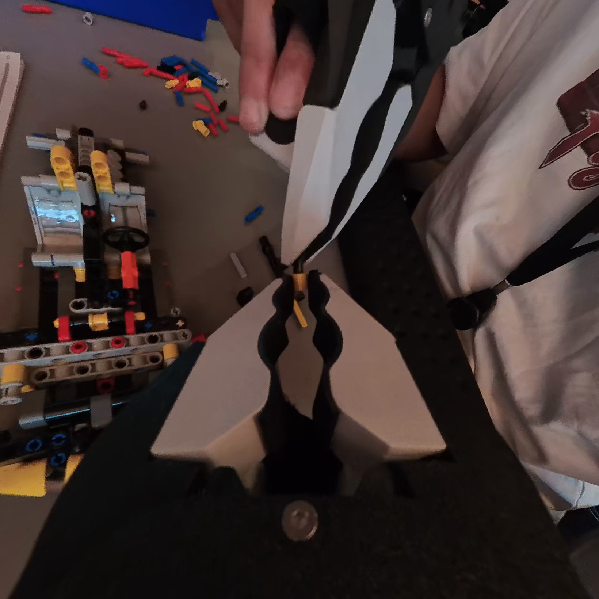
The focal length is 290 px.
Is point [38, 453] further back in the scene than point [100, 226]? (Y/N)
N
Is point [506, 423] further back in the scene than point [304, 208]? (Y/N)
Y
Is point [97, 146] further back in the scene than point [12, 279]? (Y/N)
Y
